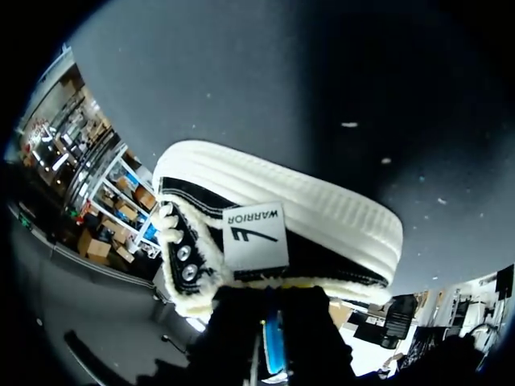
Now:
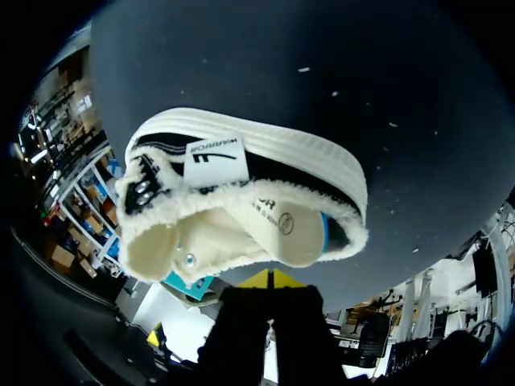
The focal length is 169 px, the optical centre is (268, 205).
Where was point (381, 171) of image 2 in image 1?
[417, 229]
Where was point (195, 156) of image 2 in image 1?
[234, 230]
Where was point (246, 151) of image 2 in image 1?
[287, 229]
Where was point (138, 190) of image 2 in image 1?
[180, 257]
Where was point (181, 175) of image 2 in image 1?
[221, 251]
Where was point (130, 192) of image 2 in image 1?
[173, 258]
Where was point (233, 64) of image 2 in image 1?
[254, 106]
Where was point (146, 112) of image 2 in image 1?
[163, 138]
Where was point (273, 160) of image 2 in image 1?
[313, 241]
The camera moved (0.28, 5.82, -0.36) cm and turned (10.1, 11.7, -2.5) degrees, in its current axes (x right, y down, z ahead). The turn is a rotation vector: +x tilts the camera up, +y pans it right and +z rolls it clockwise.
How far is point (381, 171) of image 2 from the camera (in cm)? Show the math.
In image 1: (417, 229)
Lens distortion: too large to triangulate
Estimated depth: about 9.6 cm
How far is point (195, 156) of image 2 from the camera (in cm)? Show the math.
In image 1: (234, 230)
Lens distortion: too large to triangulate
Estimated depth: about 8.7 cm
